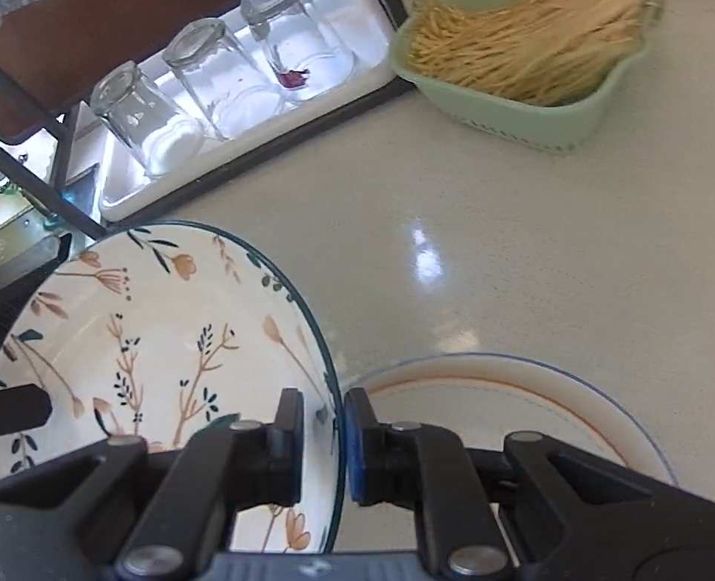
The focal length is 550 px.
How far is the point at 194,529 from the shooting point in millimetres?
61

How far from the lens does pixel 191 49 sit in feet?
1.148

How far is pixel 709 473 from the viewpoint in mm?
198

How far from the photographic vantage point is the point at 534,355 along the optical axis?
0.256m

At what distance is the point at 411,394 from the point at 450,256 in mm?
99

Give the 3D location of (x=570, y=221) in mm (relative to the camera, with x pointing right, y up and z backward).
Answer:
(115, 36, -279)

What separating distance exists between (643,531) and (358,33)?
393mm

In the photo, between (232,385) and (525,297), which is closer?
(232,385)

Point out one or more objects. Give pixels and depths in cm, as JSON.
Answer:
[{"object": "white plate", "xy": [532, 397], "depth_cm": 20.3}]

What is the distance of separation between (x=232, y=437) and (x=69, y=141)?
0.404m

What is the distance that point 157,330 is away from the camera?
196 millimetres

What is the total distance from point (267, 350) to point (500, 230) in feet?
0.549

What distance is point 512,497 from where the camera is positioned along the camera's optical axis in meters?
0.085

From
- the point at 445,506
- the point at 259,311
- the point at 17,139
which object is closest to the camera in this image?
the point at 445,506

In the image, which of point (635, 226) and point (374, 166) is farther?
point (374, 166)

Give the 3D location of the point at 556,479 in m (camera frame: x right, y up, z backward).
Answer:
(0.030, -0.028, -0.076)

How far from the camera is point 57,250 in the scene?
452 millimetres

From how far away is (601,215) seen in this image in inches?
10.76
